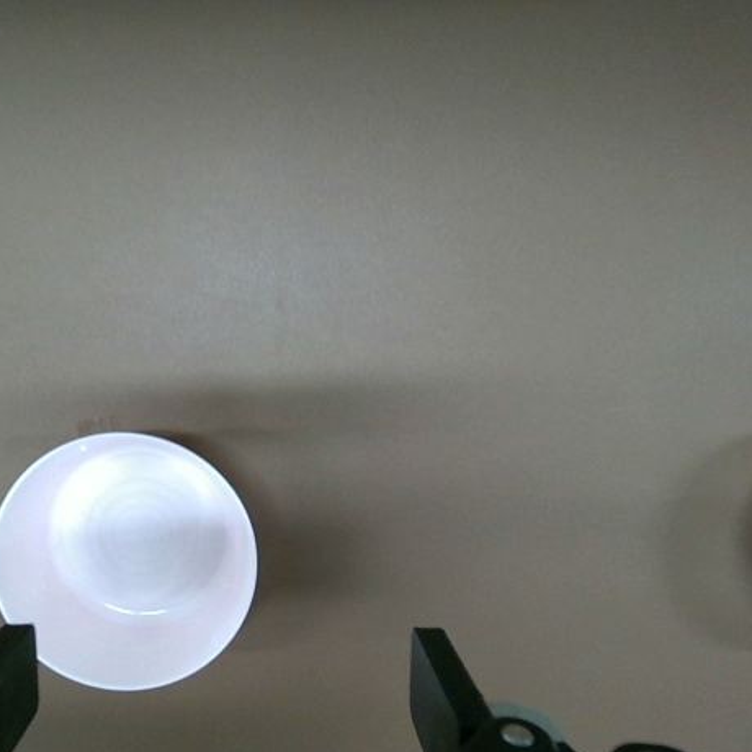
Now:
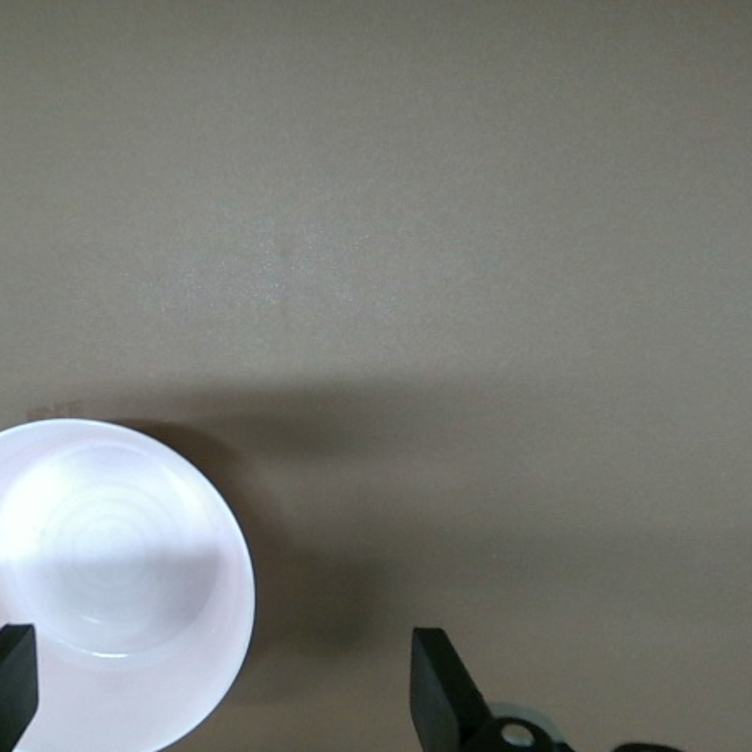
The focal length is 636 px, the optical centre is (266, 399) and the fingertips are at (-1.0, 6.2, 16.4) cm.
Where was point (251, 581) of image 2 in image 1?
[253, 551]
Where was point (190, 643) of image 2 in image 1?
[203, 602]
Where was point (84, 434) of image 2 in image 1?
[122, 443]
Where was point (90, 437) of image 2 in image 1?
[127, 445]
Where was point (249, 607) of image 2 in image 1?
[252, 572]
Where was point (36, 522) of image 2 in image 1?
[84, 509]
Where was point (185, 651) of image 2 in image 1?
[199, 609]
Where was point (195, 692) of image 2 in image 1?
[207, 638]
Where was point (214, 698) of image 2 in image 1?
[225, 640]
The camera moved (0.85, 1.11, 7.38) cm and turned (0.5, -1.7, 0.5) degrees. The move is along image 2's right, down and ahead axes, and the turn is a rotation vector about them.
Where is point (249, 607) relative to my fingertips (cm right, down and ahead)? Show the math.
Match in image 1: (252, 572)
Lens distortion: small
Corrected for the turn = (252, 572) rotated by (-0.5, 1.7, -0.5) degrees = (272, 578)
Disparity in y = 578 - 607 = -29 px
Pixels from centre = 578 - 399 = 179 px
Depth = (focal length * move down - pixels from centre * move ahead) / disparity = (636 * 1.11 - 179 * 7.38) / (-29) = (705.96 - 1321.02) / (-29) = -615.06 / (-29) = 21.2 cm
Right of the camera = (x - centre x) * depth / focal length = (249 - 266) * 21.2 / 636 = -0.6 cm
Down from the camera = (y - centre y) * depth / focal length = (607 - 399) * 21.2 / 636 = 6.9 cm
From the fingertips = (right, down, depth) - fingertips = (-0.6, 6.9, 21.2) - (-1.0, 6.2, 16.4) = (0.4, 0.7, 4.8) cm
Is that point where the fingertips would close? no
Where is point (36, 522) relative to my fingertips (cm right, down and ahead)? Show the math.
Match in image 1: (84, 509)
Lens distortion: small
Corrected for the turn = (84, 509) rotated by (-0.5, 1.7, -0.5) degrees = (105, 515)
Disparity in x = 105 - 36 = 69 px
Pixels from centre = 105 - 266 = -161 px
Depth = (focal length * move right - pixels from centre * move ahead) / disparity = (636 * 0.85 - (-161) * 7.38) / 69 = (540.6 - (-1188.18)) / 69 = 1728.78 / 69 = 25.1 cm
Right of the camera = (x - centre x) * depth / focal length = (36 - 266) * 25.1 / 636 = -9.1 cm
Down from the camera = (y - centre y) * depth / focal length = (522 - 399) * 25.1 / 636 = 4.9 cm
From the fingertips = (right, down, depth) - fingertips = (-9.1, 4.9, 25.1) - (-1.0, 6.2, 16.4) = (-8.1, -1.3, 8.7) cm
Is that point where the fingertips would close? no
